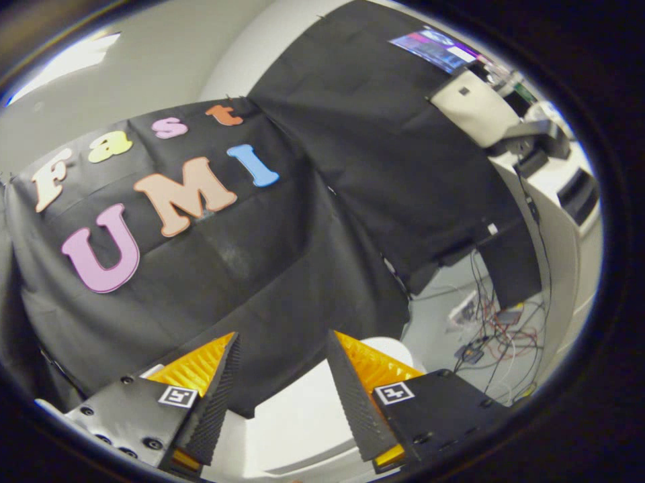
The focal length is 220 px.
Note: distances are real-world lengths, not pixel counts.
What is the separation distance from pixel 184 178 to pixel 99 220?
39.0cm

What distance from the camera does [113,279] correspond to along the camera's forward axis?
0.45 metres

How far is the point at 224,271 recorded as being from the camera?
0.68 m

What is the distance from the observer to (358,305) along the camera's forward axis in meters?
0.93

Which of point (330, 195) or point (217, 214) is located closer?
point (217, 214)

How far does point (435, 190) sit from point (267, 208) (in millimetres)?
758

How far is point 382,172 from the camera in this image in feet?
3.25

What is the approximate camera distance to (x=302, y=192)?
3.405 ft

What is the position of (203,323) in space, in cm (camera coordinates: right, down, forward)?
(-36.2, 29.6, 56.9)

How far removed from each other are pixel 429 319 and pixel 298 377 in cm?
64.3

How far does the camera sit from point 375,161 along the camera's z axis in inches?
38.71

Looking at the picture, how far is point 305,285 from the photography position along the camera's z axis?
32.99 inches

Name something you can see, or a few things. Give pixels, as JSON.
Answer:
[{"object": "glossy white toilet lid", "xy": [302, 416]}]

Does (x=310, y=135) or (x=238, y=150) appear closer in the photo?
(x=238, y=150)

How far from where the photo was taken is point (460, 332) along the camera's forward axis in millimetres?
647

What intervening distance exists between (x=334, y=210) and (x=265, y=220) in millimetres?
378

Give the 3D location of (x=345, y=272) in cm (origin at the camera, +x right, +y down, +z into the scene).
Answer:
(10.3, 15.8, 97.1)

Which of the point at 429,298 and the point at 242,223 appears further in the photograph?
the point at 429,298
